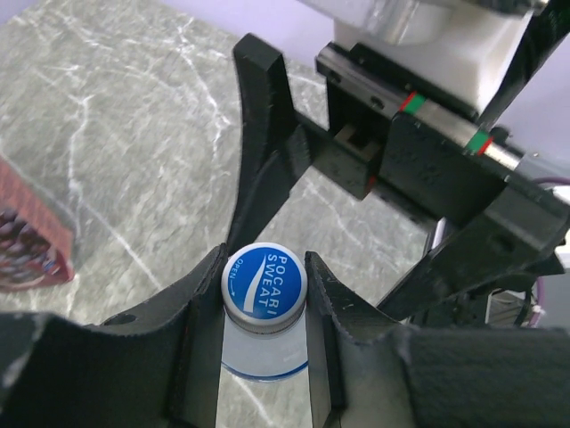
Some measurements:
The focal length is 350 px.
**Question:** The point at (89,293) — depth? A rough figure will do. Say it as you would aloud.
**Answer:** thirty-seven centimetres

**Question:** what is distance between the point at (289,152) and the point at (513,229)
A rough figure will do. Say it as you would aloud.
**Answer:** eleven centimetres

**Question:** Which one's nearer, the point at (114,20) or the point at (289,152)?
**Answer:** the point at (289,152)

